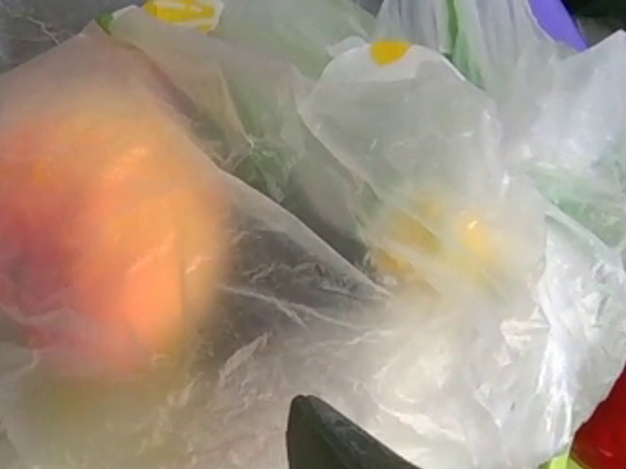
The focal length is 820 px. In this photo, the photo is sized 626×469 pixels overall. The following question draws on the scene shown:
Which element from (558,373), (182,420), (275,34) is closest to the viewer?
(182,420)

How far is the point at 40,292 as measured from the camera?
184 millimetres

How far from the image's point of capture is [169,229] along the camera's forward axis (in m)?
0.18

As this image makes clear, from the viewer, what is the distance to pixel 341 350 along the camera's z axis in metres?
0.18

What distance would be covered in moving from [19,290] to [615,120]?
15.1 cm

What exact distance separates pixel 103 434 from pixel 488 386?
8.7 centimetres

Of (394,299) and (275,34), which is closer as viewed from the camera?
(394,299)

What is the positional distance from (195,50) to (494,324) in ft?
0.33

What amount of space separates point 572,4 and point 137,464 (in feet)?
0.99

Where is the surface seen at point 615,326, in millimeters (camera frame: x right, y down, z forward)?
(66, 21, 200)

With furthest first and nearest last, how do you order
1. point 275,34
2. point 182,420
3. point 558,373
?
point 275,34 → point 558,373 → point 182,420

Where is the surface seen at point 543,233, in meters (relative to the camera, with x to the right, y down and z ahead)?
(0.049, 0.000, 0.195)

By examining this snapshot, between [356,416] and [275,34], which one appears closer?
[356,416]

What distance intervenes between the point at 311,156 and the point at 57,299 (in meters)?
0.07

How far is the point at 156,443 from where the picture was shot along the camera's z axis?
0.574 feet

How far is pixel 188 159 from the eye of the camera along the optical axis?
20.1 centimetres

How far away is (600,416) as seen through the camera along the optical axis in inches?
14.40

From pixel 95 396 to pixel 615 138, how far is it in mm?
141

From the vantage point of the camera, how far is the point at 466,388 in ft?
0.62

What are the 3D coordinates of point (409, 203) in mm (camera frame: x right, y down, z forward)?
(20, -6, 190)

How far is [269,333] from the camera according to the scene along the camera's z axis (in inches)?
6.95

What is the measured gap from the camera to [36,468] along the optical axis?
0.608 feet

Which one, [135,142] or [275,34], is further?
[275,34]
